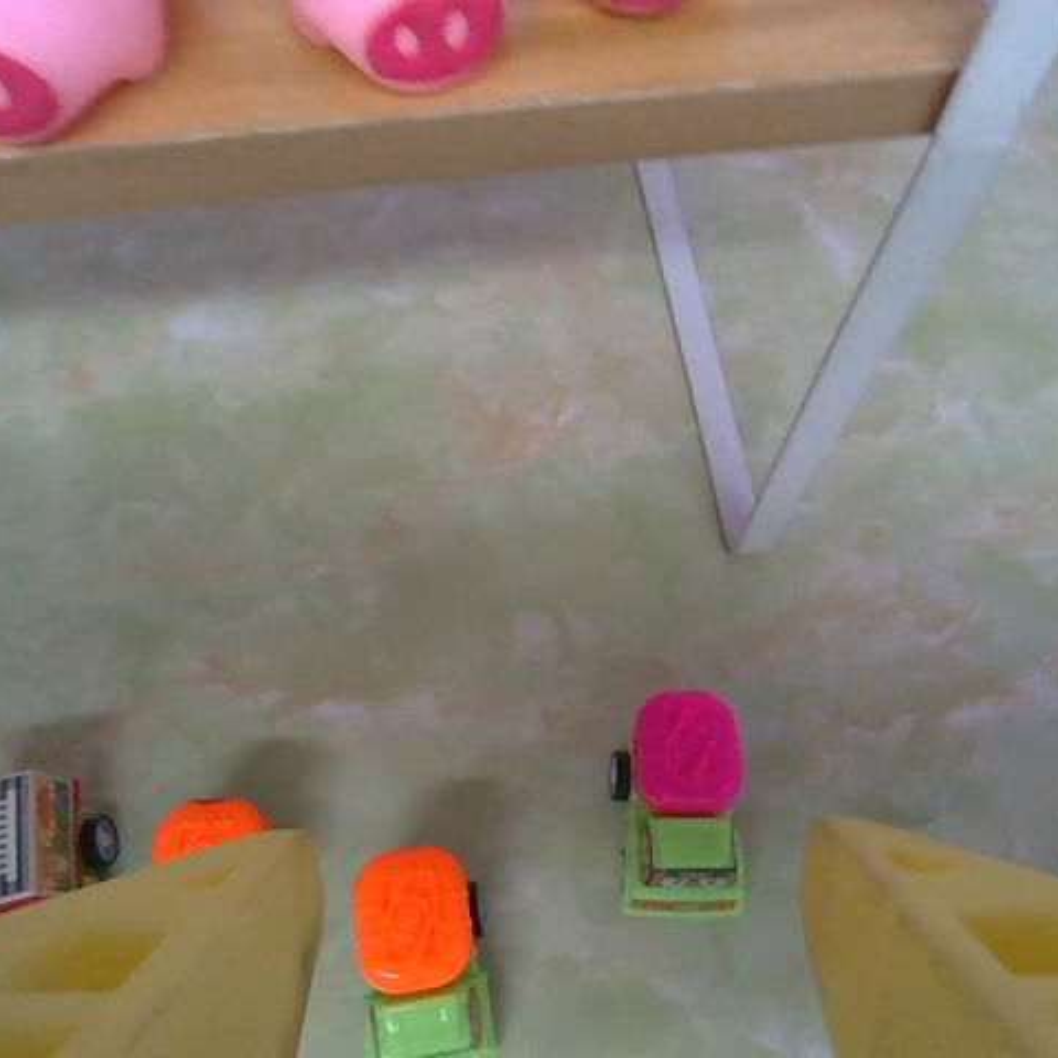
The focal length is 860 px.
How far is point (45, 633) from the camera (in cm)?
24.9
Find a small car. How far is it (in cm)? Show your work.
Position in the image: (415, 898)
Edge pixels: (360, 961), (474, 950)
Apparent span = √((474 − 360)² + (961 − 950)²) = 115 px
True span ≈ 2.4 cm
Depth = focal length × true span ÷ apparent span = 860 × 2.4 ÷ 115 = 17.9 cm
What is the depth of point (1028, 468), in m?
0.28
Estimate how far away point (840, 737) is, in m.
0.24
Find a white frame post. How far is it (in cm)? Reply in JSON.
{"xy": [1017, 49], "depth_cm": 10.8}
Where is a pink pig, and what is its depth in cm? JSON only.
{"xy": [7, 67], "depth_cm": 9.6}
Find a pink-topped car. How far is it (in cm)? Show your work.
Position in the image: (684, 865)
Edge pixels: (673, 690), (678, 915)
Apparent span = √((678 − 673)² + (915 − 690)²) = 225 px
True span ≈ 5.4 cm
Depth = focal length × true span ÷ apparent span = 860 × 5.4 ÷ 225 = 20.6 cm
